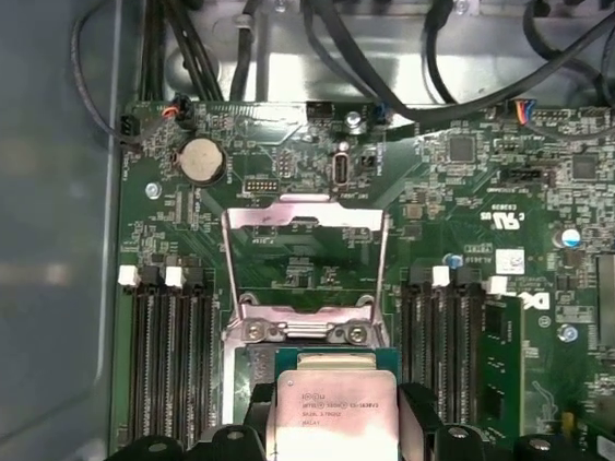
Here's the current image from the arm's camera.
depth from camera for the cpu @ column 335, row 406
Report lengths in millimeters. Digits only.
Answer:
154
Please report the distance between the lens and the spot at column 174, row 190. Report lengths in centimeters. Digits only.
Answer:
20.7
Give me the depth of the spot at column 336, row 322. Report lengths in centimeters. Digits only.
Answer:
19.6
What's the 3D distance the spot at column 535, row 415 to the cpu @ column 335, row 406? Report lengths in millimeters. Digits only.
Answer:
105
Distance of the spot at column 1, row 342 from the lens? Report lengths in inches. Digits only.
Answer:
5.3
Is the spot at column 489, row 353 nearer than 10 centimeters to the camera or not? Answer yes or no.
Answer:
No.
